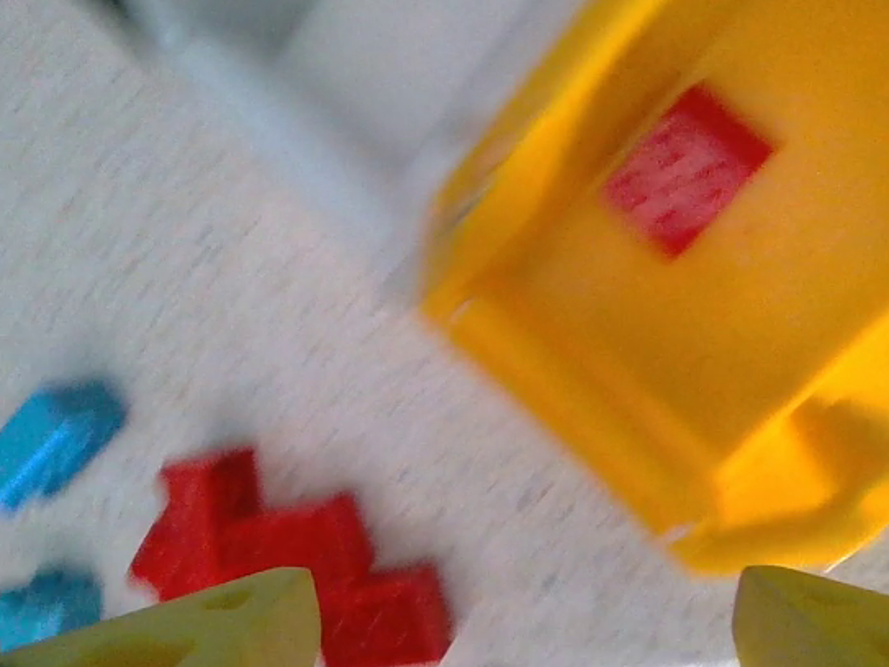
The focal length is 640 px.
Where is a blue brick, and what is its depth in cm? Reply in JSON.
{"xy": [45, 444], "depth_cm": 25.0}
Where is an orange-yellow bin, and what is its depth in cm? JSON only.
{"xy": [771, 385], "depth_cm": 20.7}
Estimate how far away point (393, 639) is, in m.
0.231
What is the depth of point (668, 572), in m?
0.226
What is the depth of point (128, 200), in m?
0.264
